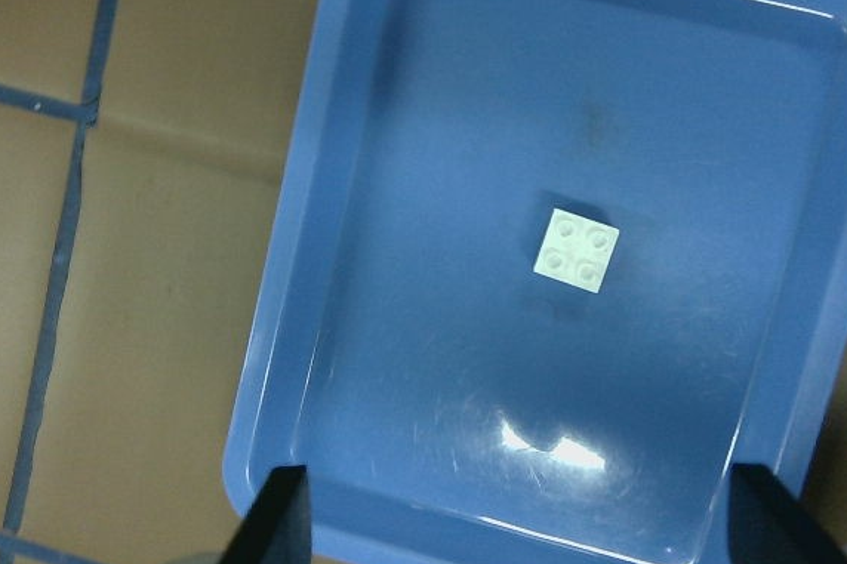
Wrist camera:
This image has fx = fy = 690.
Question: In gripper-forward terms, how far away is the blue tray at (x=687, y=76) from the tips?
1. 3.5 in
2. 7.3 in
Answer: 2

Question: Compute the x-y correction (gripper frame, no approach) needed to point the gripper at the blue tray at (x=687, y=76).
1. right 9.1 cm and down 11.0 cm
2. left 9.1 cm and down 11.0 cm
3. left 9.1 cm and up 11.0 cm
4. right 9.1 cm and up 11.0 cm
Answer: 4

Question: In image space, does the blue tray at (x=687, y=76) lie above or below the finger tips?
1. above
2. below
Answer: 1

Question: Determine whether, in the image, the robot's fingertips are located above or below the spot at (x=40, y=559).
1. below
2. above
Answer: 2

